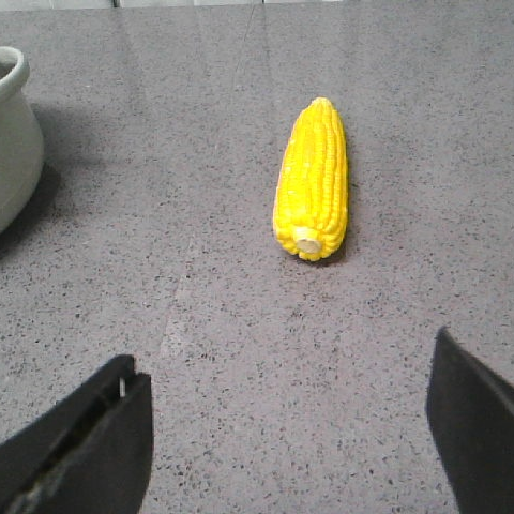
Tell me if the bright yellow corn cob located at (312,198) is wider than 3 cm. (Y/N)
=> Y
